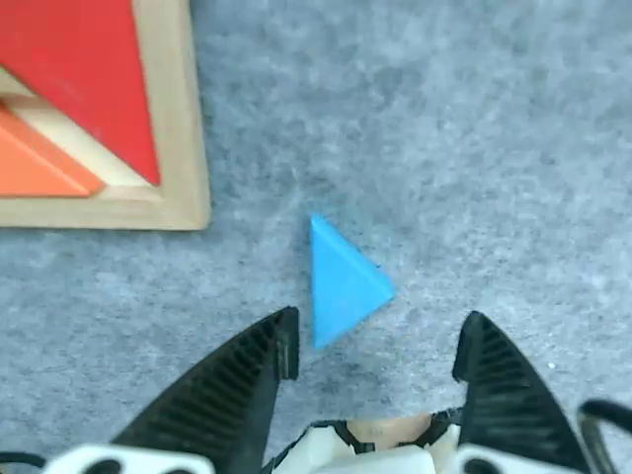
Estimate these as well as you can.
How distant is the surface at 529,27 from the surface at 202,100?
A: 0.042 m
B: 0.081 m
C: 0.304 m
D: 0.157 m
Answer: B
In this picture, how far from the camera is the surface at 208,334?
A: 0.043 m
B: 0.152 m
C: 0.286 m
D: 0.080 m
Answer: B
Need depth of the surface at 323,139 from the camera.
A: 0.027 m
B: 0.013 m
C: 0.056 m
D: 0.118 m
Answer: D
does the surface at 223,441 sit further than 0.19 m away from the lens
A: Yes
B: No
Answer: B
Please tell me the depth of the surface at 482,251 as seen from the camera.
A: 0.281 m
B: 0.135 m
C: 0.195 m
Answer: B
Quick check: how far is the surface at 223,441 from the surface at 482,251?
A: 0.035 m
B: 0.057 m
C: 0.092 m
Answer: C
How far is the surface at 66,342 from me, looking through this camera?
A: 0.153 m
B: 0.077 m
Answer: A
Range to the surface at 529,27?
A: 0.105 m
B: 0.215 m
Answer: A
